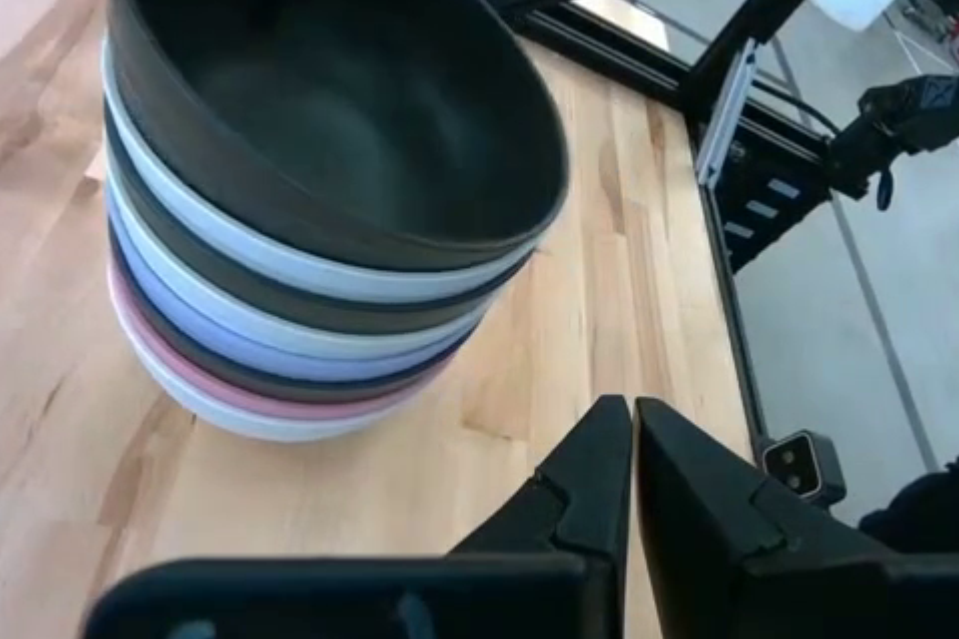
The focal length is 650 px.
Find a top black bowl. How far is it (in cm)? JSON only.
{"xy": [337, 101], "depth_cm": 25.9}
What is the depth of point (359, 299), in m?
0.182
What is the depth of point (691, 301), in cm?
54.7
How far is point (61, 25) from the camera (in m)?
0.379
